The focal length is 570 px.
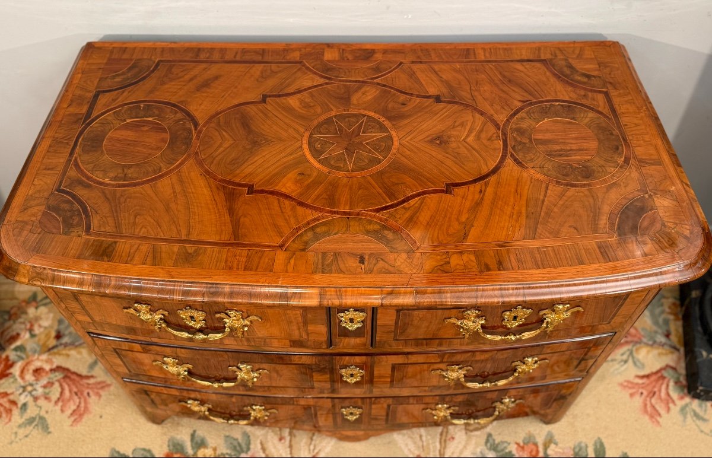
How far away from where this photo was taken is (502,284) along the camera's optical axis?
69cm

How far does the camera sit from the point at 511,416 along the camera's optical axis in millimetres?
1138

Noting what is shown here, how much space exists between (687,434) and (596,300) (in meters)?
0.67

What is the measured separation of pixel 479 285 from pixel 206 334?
1.26 feet

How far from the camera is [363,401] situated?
3.29 feet

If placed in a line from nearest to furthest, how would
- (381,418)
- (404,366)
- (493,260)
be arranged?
(493,260) → (404,366) → (381,418)

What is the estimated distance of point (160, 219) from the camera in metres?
0.75

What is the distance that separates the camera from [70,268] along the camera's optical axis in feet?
2.31

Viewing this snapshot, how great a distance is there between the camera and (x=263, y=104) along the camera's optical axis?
88 cm

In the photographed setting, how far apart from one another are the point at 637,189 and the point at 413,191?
30cm

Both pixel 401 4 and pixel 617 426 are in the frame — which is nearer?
pixel 401 4

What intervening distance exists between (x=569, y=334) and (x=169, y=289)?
576mm

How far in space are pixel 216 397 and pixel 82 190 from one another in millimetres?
439

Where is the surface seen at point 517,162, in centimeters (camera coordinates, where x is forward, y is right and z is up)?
(82, 23, 10)

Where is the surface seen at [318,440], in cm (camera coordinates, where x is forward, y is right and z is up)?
(122, -8, -45)

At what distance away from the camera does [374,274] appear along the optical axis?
27.6 inches

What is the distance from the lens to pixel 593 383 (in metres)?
1.27

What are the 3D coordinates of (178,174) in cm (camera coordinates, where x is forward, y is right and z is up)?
(80, -25, 8)

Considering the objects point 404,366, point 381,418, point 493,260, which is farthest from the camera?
point 381,418

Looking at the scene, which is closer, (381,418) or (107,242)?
(107,242)

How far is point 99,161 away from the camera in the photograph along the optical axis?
812mm

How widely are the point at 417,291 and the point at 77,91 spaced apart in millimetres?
621

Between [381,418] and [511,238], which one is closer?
[511,238]
